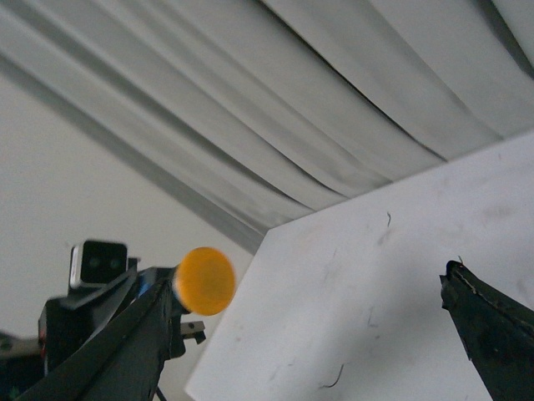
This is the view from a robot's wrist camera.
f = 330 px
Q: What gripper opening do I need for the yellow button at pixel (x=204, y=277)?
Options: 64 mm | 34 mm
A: 34 mm
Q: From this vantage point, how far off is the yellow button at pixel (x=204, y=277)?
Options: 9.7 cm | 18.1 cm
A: 18.1 cm
